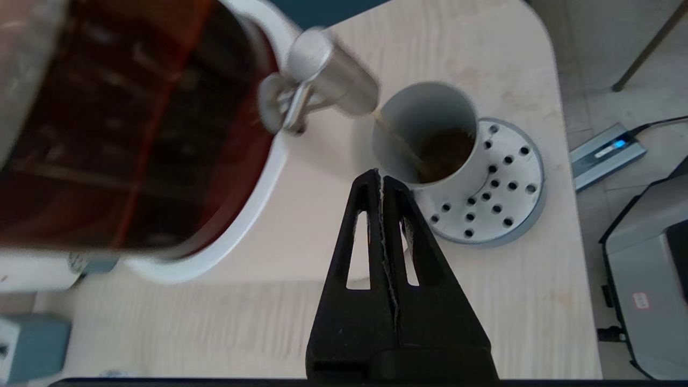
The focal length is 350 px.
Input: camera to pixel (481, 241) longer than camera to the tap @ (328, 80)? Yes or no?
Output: Yes.
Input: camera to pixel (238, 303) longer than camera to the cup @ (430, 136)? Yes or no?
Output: Yes.
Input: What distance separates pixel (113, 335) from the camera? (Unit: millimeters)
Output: 706 millimeters.
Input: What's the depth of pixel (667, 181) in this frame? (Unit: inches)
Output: 26.7 inches.
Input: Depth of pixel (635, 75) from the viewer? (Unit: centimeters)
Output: 91.2 centimeters.
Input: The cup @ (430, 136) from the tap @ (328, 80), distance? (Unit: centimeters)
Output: 16.5 centimeters.
